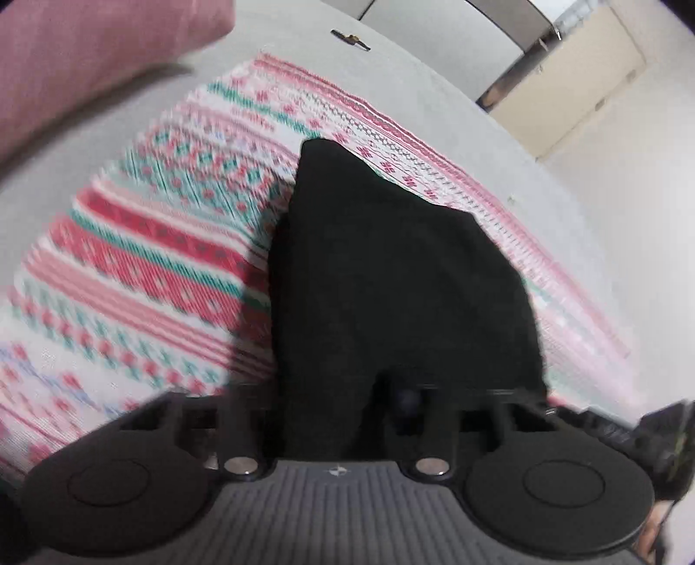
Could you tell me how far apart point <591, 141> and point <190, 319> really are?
approximately 2.87 metres
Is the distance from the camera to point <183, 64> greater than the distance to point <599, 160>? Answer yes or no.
no
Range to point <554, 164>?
approximately 2.04 metres
